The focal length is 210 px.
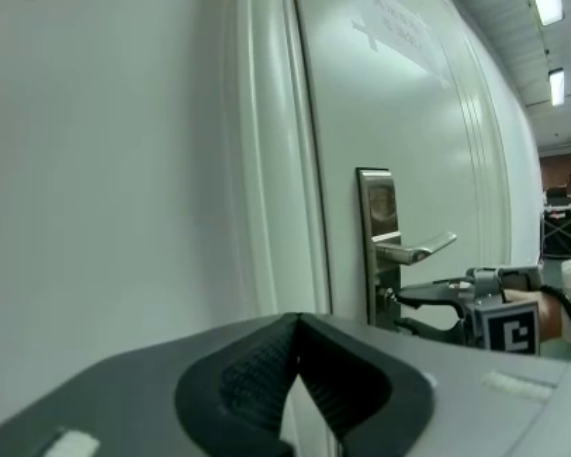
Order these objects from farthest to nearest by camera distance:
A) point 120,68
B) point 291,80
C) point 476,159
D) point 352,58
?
point 476,159 → point 352,58 → point 291,80 → point 120,68

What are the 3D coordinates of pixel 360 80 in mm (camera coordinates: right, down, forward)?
(117, -234, 280)

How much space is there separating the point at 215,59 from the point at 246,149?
0.125 m

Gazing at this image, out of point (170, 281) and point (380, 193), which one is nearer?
point (170, 281)

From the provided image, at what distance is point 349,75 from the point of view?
0.888 ft

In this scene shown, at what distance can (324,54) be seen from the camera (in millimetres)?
251

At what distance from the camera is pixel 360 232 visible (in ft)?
0.928

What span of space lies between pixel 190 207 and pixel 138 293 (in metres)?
0.098

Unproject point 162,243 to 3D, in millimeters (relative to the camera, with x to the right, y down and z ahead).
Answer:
(-118, 16, 190)

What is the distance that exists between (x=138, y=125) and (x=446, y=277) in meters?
0.594

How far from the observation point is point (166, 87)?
0.181 m

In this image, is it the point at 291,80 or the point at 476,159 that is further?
the point at 476,159

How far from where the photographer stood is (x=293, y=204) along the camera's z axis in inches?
9.29

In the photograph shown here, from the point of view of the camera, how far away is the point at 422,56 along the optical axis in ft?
1.219

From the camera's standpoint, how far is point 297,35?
234 millimetres

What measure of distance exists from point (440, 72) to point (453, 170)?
293mm

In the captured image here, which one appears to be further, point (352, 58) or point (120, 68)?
point (352, 58)

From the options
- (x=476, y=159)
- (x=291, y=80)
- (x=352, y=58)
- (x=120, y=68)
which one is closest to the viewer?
(x=120, y=68)

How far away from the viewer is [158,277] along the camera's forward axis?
189 mm

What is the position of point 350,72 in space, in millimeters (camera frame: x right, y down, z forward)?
(99, -242, 272)

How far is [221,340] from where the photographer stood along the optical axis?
7.9cm

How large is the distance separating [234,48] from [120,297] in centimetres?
28.5

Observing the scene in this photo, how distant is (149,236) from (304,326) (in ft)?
0.547
